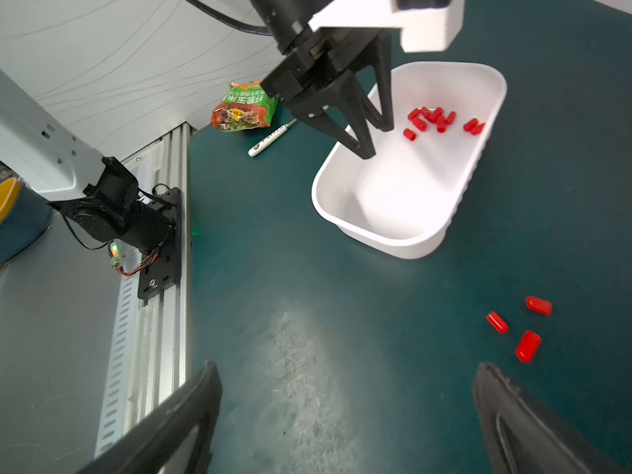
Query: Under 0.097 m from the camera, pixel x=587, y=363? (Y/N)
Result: N.
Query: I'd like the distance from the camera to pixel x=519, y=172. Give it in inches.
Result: 11.9 in.
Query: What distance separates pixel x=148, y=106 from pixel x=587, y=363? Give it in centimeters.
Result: 82.6 cm.
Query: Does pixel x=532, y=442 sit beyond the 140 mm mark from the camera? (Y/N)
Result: N.
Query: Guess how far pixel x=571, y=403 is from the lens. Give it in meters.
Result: 0.199 m.
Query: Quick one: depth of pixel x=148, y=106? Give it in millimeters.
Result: 631 mm.
